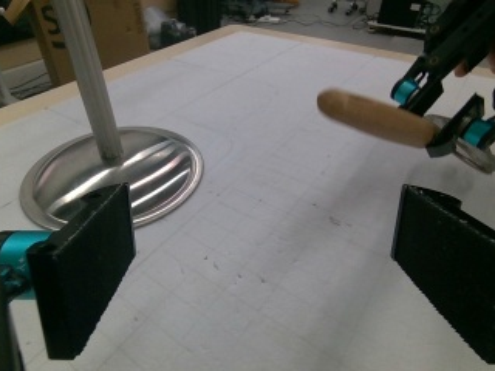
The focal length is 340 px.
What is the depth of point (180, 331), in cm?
18.0
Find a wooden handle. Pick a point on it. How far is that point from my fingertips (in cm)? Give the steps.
Where the fingertips would meet: at (259, 207), depth ≈ 11.4 cm
Wooden handle: at (375, 118), depth ≈ 16.6 cm
Forward = object depth - fingertip depth = 16.6 - 11.4 = 5.2 cm
Right of the fingertips ≈ 6.2 cm
Down from the fingertips ≈ -4.1 cm
Total distance = √(forward² + right² + down²) = √(5.2² + 6.2² + (-4.1)²) = 9.1 cm
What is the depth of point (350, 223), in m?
0.242
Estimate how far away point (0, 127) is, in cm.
35.4
